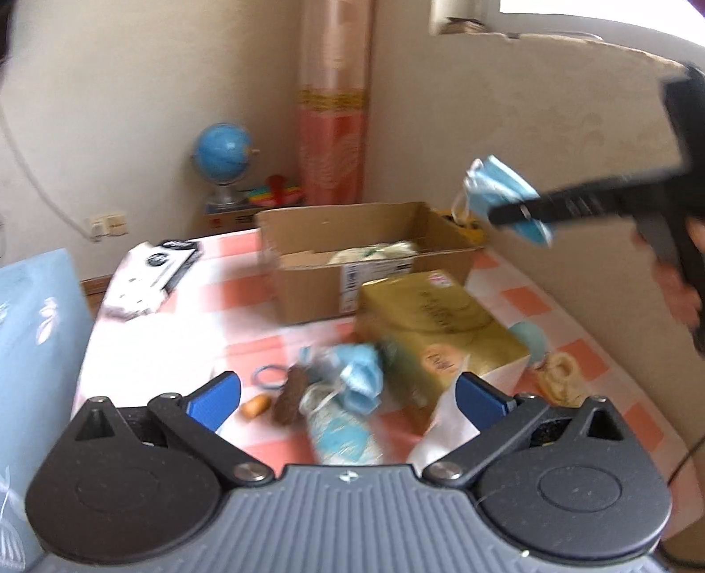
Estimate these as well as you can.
more distant: pixel (557, 138) or pixel (345, 523)	Pixel (557, 138).
more distant: pixel (604, 310) or pixel (374, 321)	Pixel (604, 310).
more distant: pixel (493, 61) or pixel (330, 66)	Pixel (330, 66).
pixel (291, 404) depth estimate	215mm.
pixel (330, 66) to pixel (345, 523) straight line	892mm.
